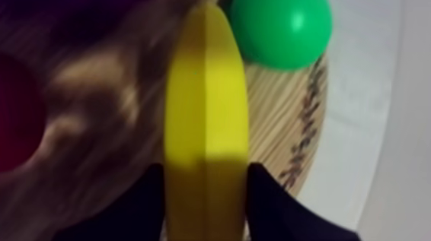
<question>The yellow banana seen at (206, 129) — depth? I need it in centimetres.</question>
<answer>11.1 cm</answer>
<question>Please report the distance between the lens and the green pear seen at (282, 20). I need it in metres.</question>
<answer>0.149 m</answer>
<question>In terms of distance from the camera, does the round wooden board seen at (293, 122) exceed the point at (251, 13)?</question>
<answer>Yes</answer>
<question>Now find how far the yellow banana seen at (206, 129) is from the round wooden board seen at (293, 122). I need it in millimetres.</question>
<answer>132 mm</answer>
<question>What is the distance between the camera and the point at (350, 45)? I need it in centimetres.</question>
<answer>27.9 cm</answer>
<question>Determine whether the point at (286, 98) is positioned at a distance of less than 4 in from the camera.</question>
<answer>No</answer>
